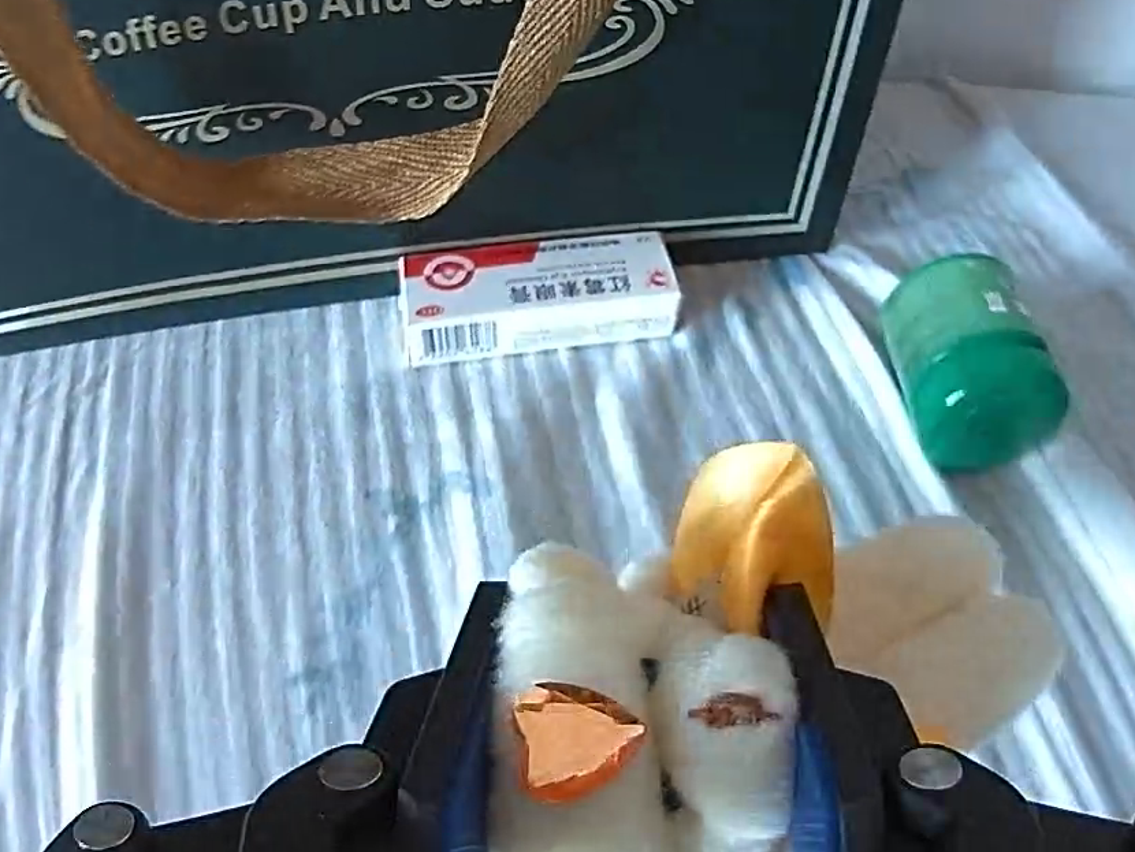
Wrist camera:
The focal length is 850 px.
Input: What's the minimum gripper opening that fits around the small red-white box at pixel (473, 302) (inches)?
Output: My estimate is 1.1 inches.
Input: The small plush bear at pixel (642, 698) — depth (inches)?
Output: I'd estimate 3.7 inches.
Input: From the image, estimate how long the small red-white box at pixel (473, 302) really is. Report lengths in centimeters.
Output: My estimate is 7.1 centimeters.
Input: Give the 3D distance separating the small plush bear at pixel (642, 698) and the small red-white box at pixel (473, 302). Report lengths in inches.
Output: I get 5.3 inches.
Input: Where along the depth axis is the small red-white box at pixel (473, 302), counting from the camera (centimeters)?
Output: Approximately 20.8 centimeters.
